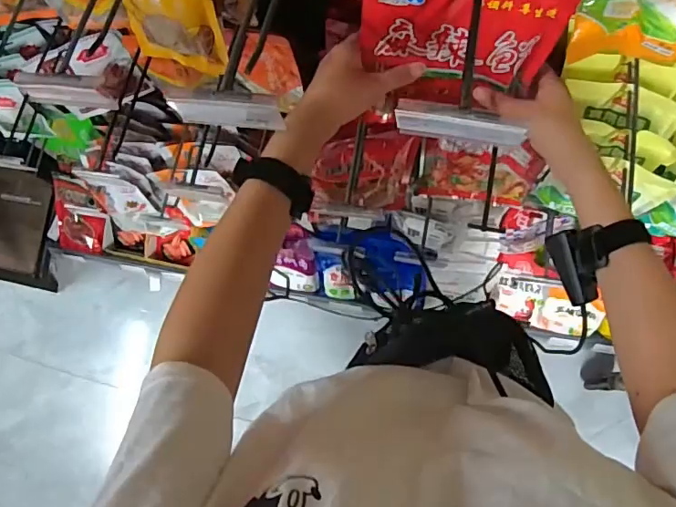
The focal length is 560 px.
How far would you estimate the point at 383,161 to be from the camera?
0.724m

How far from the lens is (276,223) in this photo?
0.418m

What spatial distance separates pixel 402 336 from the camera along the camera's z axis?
556mm

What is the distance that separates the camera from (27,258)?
1.427 meters

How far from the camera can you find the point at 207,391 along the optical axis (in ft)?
1.116

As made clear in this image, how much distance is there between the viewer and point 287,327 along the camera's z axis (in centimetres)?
154.6

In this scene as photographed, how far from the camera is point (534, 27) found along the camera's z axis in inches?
17.29

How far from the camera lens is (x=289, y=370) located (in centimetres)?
139.0
